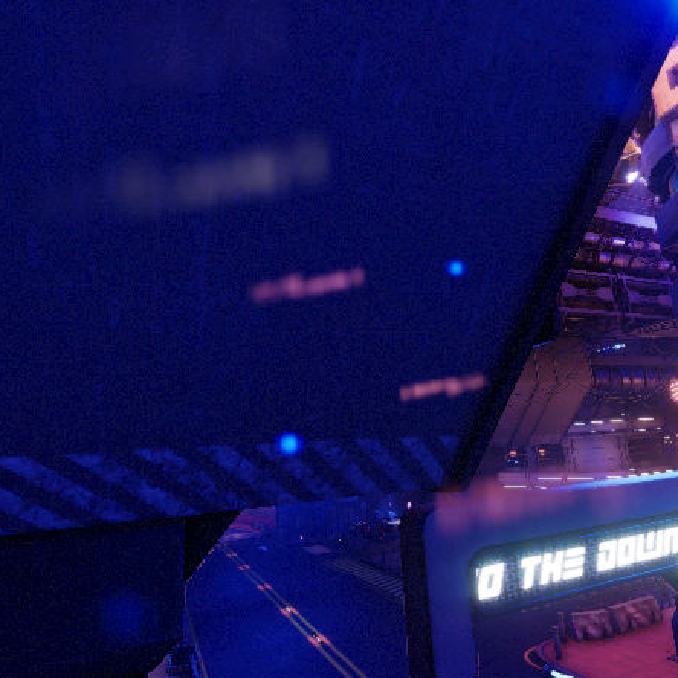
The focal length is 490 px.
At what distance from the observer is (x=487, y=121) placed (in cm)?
303

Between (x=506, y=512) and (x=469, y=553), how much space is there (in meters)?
0.35

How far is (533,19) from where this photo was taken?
9.12 feet

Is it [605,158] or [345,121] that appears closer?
[345,121]

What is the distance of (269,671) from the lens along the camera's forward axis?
62.2 ft

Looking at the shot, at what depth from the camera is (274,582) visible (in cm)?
3284

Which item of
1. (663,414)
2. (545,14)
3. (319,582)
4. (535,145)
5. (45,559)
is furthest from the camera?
(663,414)

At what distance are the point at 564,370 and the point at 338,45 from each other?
2843 centimetres

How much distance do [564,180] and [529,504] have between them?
89.6 inches

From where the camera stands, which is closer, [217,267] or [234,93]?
[234,93]

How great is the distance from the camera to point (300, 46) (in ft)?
8.40

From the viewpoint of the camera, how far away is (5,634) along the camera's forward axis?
12.0 feet

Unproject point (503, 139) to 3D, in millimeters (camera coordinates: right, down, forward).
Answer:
(1081, -1303, 3120)

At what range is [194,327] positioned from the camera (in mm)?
3231

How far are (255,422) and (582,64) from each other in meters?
3.32

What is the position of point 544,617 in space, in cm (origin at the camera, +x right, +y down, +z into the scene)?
(937, 1268, 2130)

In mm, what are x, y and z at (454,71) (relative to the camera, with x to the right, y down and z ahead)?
(681, -1565, 2818)

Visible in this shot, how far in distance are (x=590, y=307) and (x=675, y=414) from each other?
26.1 metres

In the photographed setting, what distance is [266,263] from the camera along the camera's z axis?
3.13 m

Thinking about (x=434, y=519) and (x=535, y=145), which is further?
(x=535, y=145)

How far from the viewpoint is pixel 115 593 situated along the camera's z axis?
393 cm

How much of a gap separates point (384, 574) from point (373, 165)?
1321 inches

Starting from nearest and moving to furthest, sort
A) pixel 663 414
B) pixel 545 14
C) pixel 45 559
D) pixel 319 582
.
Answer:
pixel 545 14 → pixel 45 559 → pixel 319 582 → pixel 663 414
